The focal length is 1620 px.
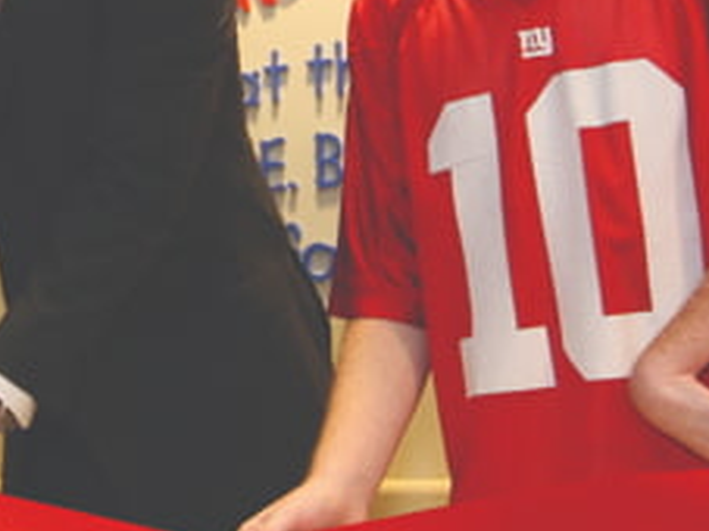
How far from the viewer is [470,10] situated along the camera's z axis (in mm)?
1523

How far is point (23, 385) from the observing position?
1.68m

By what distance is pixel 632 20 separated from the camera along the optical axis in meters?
1.43

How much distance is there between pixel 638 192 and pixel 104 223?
0.60 meters

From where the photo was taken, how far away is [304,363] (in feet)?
6.11

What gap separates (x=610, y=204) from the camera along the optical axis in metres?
1.43

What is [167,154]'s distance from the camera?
1.75m

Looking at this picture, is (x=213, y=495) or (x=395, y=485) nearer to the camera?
(x=213, y=495)

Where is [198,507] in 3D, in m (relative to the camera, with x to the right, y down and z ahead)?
(-0.18, 0.27, 1.83)

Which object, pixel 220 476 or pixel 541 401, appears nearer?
pixel 541 401

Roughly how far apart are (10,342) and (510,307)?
54 centimetres

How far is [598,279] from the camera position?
56.4 inches

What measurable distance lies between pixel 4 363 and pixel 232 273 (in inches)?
11.8

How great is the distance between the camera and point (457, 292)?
1512mm

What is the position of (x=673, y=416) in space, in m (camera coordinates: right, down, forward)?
(0.25, 0.12, 1.33)

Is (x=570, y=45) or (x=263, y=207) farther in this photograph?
(x=263, y=207)

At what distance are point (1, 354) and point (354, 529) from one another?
0.54 meters

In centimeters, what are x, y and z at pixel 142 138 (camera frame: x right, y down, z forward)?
(-23, -14, 175)

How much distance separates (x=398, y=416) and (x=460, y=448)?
2.6 inches

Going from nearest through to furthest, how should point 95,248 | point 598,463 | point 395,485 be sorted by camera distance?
point 598,463 → point 95,248 → point 395,485

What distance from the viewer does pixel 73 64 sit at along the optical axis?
6.04ft

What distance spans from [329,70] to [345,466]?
4.47 ft

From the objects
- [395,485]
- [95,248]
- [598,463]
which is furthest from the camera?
[395,485]
